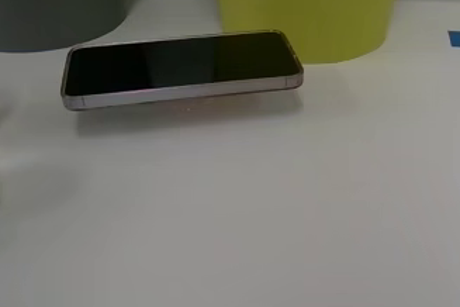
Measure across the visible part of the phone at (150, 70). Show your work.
True span ≈ 16.2 cm
Opposite edges: (63, 79), (297, 57)
Apparent span = sqrt((297 - 63)^2 + (79 - 57)^2) = 235 px
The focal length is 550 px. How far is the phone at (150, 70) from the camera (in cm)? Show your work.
Depth = focal length * true span / apparent span = 550 * 16.2 / 235 = 37.9 cm
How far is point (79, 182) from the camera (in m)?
0.342
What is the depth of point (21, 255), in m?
0.290
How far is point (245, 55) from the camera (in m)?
0.398
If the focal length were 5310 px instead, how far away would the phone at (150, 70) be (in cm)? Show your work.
Depth = focal length * true span / apparent span = 5310 * 16.2 / 235 = 366.1 cm
